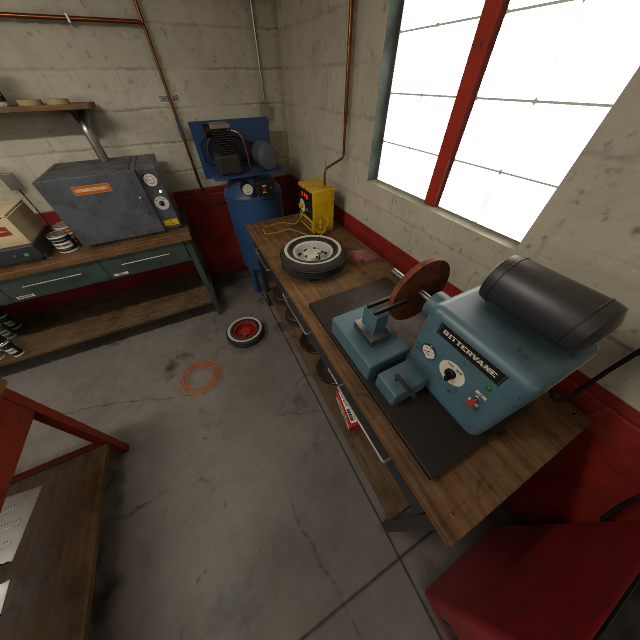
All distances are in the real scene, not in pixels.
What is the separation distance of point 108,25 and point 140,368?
2.329 m

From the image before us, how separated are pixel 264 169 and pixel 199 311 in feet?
4.998

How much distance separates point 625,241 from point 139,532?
93.04 inches

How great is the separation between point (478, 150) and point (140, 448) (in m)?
2.474

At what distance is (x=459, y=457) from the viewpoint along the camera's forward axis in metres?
0.692

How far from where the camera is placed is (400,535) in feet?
4.043

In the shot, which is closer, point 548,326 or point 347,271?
point 548,326

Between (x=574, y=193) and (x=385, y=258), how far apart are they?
2.994 feet

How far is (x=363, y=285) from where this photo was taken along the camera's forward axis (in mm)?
1266

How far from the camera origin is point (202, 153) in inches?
73.32

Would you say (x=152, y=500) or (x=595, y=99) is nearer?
(x=595, y=99)

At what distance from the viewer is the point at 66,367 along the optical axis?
1.976 meters

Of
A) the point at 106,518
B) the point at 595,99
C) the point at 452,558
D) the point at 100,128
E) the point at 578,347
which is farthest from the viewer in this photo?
the point at 100,128

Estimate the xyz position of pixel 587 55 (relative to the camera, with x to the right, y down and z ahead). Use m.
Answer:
(0.712, -0.704, 0.608)

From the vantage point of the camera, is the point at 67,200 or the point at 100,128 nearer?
the point at 67,200

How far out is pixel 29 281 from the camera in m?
1.518

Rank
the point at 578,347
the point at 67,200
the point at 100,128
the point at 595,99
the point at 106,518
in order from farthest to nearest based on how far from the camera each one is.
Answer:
the point at 100,128, the point at 67,200, the point at 106,518, the point at 595,99, the point at 578,347

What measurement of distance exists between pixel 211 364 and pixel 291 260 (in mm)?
1258

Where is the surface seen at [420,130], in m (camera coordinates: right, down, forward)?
(0.477, -0.899, 1.083)

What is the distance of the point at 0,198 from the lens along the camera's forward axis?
1.672 metres

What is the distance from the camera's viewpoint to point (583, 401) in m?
0.818

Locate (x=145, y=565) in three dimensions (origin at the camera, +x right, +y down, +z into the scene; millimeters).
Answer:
(-891, 1254, 1166)

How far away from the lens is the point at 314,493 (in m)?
1.361
